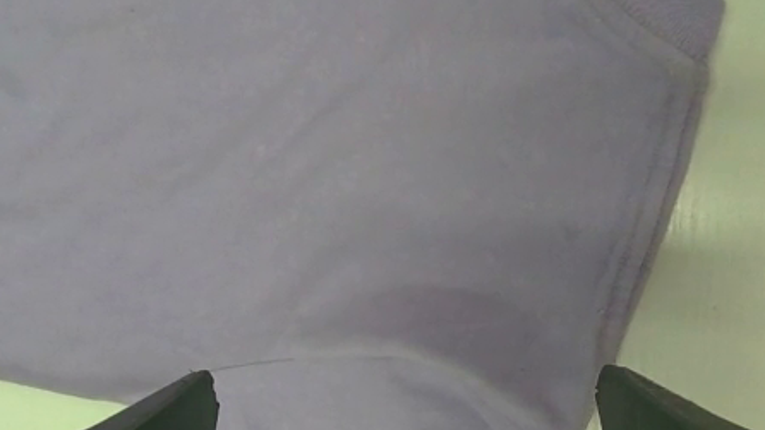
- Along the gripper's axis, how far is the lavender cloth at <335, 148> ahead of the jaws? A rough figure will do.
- 14 cm
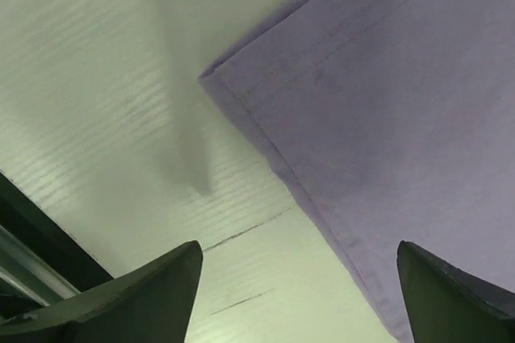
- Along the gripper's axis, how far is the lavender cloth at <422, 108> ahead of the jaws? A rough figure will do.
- 5 cm
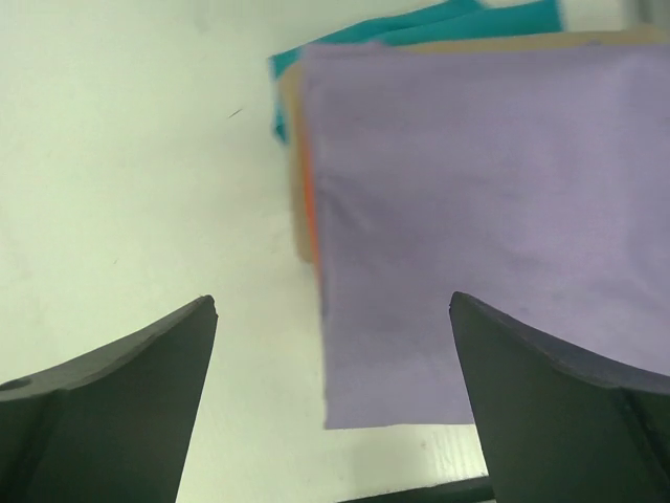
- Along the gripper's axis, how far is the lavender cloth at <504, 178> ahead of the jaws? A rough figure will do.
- 11 cm
